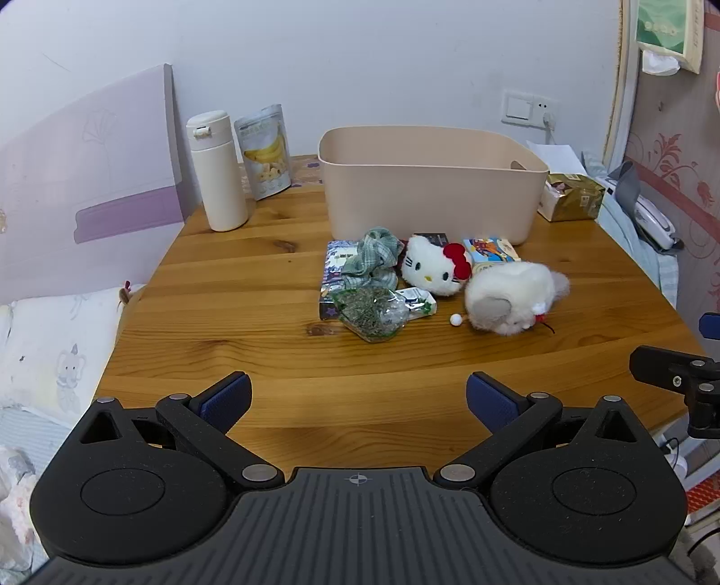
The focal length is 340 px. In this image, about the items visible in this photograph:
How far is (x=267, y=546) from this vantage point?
41mm

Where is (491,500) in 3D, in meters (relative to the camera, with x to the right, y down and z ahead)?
(0.025, 0.038, 0.051)

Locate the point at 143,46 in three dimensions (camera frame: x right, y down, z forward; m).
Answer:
(-0.500, -0.579, 0.495)

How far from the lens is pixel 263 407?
262 millimetres

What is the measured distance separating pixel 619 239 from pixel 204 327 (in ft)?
2.27

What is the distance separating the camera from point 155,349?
0.31m

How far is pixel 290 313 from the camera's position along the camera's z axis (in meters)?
0.35

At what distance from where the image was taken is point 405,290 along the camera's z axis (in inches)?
13.44

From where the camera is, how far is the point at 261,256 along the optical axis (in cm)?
42.7

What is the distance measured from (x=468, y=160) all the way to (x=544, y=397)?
518 mm

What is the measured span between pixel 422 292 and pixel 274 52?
0.63 m

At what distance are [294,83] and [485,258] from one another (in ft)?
1.90

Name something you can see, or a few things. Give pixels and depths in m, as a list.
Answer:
- round wooden table [252,315]: 0.344 m

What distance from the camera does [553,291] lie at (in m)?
0.29

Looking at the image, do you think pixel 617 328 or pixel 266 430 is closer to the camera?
pixel 266 430

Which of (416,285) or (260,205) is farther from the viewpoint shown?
(260,205)

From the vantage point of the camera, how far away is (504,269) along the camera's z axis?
308 millimetres

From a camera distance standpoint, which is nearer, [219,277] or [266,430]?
[266,430]
